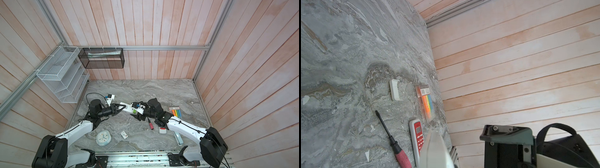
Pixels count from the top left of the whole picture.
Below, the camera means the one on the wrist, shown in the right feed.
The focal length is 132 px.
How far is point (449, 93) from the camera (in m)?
0.82
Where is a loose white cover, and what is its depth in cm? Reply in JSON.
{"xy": [395, 90], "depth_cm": 35.9}
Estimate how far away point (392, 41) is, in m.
0.40
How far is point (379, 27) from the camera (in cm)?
35.9
